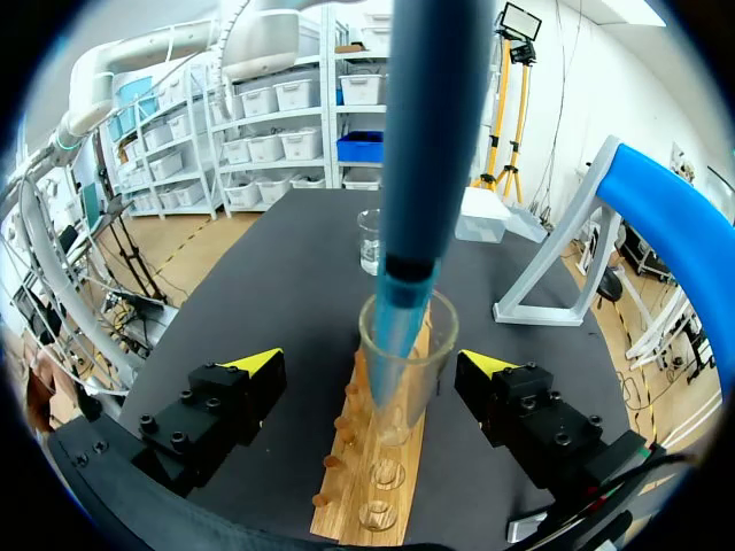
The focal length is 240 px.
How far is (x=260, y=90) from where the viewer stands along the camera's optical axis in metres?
1.362

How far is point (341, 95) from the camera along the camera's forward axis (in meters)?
1.457

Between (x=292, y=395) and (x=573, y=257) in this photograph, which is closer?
(x=292, y=395)

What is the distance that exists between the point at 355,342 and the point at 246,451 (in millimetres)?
181

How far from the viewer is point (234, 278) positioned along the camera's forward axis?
0.361 meters

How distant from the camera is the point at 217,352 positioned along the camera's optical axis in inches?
9.89

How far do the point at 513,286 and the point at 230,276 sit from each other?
0.435 m

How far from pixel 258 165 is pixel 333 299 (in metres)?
1.927

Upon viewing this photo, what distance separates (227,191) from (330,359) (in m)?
2.257

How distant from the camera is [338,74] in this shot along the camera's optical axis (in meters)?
1.362

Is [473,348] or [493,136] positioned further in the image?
[493,136]

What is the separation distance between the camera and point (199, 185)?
225.5 cm

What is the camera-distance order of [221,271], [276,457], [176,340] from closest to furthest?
1. [276,457]
2. [176,340]
3. [221,271]

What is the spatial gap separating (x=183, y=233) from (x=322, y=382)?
8.802 ft

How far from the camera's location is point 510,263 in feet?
1.282

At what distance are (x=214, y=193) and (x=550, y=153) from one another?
11.543ft

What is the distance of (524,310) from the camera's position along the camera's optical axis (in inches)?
11.45

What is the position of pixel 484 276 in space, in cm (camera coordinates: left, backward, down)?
(-18.2, -36.7, 1.3)

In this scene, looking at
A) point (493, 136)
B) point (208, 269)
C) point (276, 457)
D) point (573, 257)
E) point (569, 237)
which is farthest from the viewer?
point (573, 257)

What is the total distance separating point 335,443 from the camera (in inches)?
6.80

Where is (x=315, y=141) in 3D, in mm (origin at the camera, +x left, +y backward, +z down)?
(439, -1654, -970)

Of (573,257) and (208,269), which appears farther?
(573,257)

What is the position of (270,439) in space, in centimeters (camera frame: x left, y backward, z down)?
(10.1, -18.0, 16.9)
